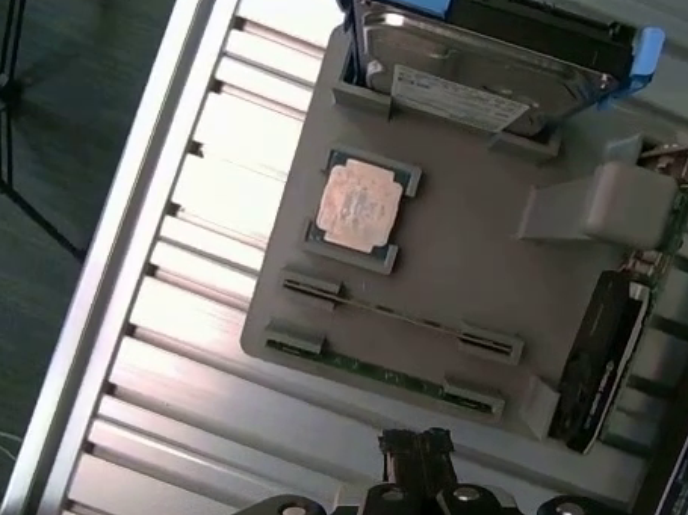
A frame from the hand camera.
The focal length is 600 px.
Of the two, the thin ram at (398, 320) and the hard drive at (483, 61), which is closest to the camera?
hard drive

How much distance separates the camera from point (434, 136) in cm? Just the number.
35.1

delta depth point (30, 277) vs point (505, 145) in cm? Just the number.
90.4

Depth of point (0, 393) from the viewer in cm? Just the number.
125.1

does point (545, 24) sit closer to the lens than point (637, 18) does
yes

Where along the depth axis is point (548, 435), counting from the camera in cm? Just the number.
32.4

